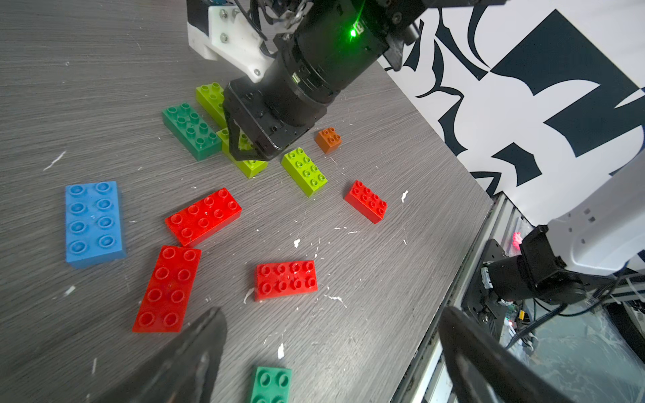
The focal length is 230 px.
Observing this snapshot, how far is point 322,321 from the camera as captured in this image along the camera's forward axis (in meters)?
0.25

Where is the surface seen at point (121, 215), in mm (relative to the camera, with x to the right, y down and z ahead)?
(-195, 19, 212)

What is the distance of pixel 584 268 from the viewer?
28.8cm

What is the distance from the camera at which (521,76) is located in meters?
0.53

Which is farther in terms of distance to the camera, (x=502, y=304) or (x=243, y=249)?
(x=502, y=304)

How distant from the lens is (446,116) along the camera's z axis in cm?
65.8

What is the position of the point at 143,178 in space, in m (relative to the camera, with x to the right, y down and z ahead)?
(-0.193, -0.015, 0.235)

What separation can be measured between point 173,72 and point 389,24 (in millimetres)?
312

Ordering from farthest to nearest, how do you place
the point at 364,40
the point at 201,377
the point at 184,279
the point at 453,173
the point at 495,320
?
1. the point at 453,173
2. the point at 495,320
3. the point at 184,279
4. the point at 364,40
5. the point at 201,377

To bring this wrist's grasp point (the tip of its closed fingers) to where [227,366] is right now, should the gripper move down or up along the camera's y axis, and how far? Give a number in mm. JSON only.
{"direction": "down", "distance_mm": 91}

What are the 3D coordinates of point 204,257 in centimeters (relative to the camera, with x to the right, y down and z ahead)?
(-12.6, 6.1, 22.8)

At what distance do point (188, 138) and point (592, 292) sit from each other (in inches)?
22.39

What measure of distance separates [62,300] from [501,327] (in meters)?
0.54

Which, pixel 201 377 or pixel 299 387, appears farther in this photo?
pixel 299 387

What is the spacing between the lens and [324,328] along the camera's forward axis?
24.9 cm

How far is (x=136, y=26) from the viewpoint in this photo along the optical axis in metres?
0.32

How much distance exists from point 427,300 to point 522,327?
0.23m

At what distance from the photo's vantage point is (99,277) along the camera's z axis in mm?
186

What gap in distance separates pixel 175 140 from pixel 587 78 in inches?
30.03

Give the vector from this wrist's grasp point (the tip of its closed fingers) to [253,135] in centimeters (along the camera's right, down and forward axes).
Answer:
(-6.7, -9.9, 10.7)

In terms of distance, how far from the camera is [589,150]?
50.4 cm

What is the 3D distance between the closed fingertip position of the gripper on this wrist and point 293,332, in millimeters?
166

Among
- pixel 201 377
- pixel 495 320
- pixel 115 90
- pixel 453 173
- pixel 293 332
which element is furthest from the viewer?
pixel 453 173

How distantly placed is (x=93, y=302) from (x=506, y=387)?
26.3 cm

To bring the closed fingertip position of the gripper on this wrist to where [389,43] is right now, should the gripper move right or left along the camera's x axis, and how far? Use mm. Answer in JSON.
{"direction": "right", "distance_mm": 42}

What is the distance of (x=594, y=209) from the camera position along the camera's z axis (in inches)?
10.50

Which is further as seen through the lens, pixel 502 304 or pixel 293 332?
pixel 502 304
